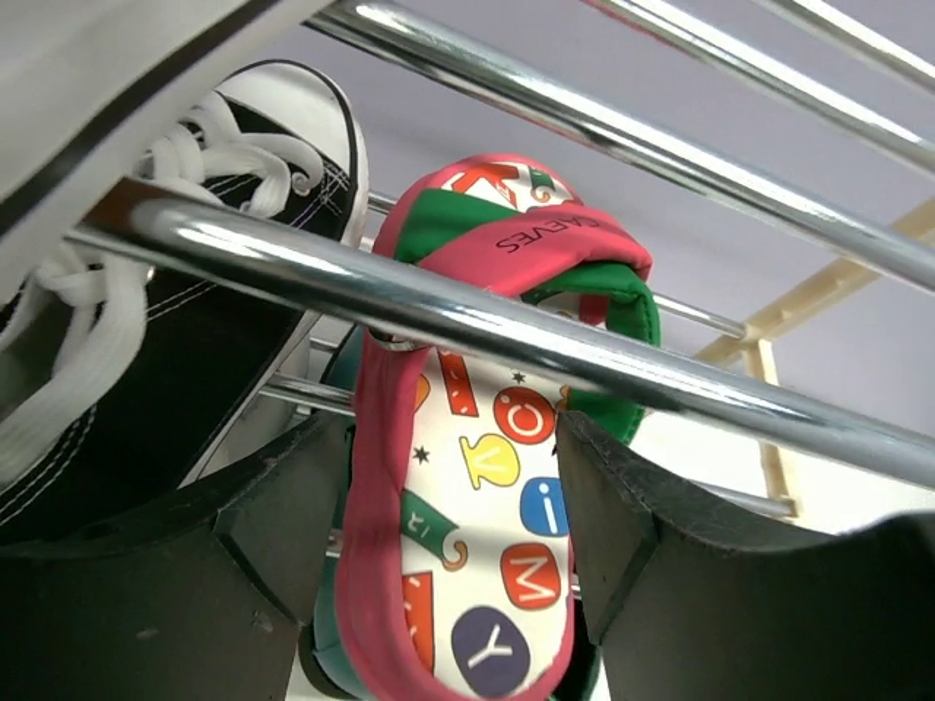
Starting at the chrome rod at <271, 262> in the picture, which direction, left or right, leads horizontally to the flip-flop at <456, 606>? right
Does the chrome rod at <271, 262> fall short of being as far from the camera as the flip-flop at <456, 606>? yes
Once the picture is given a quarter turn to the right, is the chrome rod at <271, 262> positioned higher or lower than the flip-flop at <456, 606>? higher
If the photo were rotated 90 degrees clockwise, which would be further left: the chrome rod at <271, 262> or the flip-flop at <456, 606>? the flip-flop
